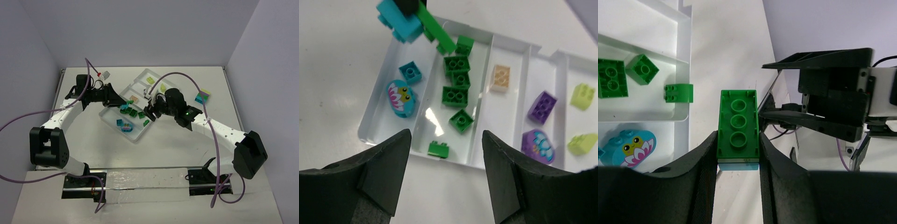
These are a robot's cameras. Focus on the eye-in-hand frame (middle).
Along the camera's viewing axis, the single peach brick near 501,77 is 0.358 metres out.
The true length of the single peach brick near 501,77, not its pixel size, is 0.053 metres.
The distance separating the small teal brick near 411,72 and the purple brick near 542,106 is roughly 0.262 metres.
